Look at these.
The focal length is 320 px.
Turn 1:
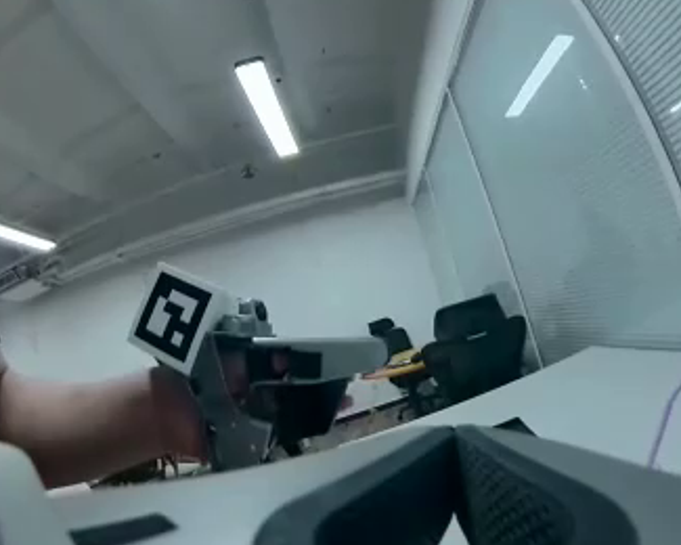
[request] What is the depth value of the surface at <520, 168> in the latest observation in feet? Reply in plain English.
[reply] The camera is separated from the surface at <520, 168> in the latest observation by 3.9 feet.
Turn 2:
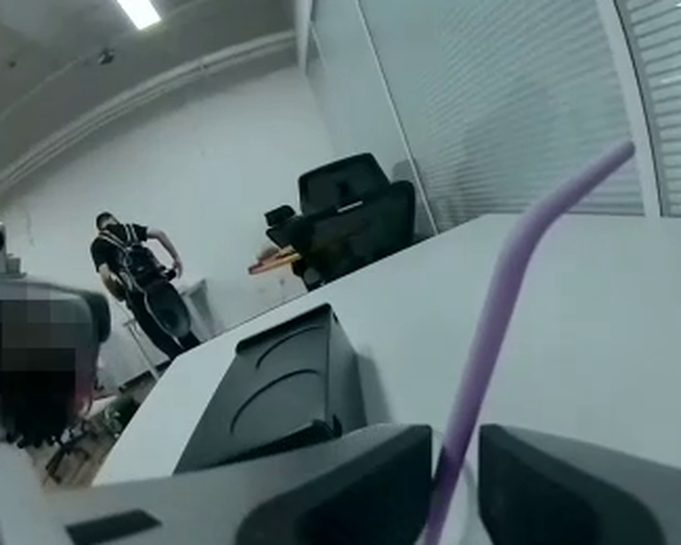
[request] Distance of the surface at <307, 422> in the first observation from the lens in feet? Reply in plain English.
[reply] The surface at <307, 422> in the first observation sits 0.9 feet from the camera.
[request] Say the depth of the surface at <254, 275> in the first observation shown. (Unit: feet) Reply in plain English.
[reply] The distance from the camera to the surface at <254, 275> in the first observation shown is 13.3 feet.
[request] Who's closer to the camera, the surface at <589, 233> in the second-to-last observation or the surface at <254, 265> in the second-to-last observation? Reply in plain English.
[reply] The nearer to the camera, of the surface at <589, 233> in the second-to-last observation and the surface at <254, 265> in the second-to-last observation, is the surface at <589, 233> in the second-to-last observation.
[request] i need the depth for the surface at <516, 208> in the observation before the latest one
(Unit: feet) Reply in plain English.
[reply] The depth of the surface at <516, 208> in the observation before the latest one is 4.3 feet.
